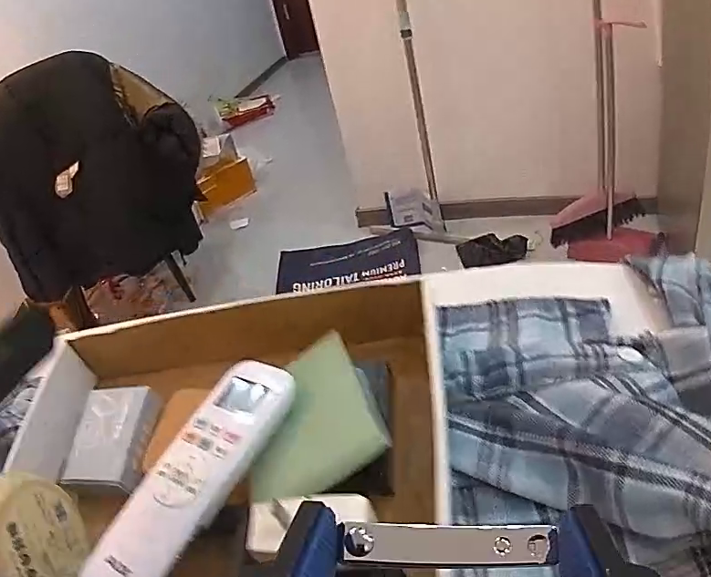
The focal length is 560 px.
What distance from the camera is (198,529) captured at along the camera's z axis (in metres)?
0.22

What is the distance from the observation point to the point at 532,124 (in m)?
1.49

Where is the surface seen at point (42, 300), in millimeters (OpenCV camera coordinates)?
(-970, 2, 1543)

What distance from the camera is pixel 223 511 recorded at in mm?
236

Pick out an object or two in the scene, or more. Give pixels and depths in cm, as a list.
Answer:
- shiny metal strip (449, 545): 12.1 cm
- open cardboard box (262, 320): 31.1 cm
- blue plaid shirt (672, 418): 20.4 cm
- remote (189, 481): 23.0 cm
- yellow round tin (20, 545): 20.0 cm

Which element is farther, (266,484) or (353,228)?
(353,228)

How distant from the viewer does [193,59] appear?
9.915 feet

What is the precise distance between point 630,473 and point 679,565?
48 mm

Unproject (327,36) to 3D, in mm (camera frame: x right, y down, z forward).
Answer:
(-100, -719, 1490)

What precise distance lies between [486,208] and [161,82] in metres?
1.99

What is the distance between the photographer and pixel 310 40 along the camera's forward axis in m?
4.04

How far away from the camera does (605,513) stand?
0.646 feet

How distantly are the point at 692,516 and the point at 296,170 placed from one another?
2330 mm

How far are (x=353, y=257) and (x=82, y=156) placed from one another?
855 millimetres

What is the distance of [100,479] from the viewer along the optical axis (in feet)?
0.87

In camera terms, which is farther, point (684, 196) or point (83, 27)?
point (83, 27)

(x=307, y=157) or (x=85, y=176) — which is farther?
(x=307, y=157)

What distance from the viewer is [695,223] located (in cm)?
109.5
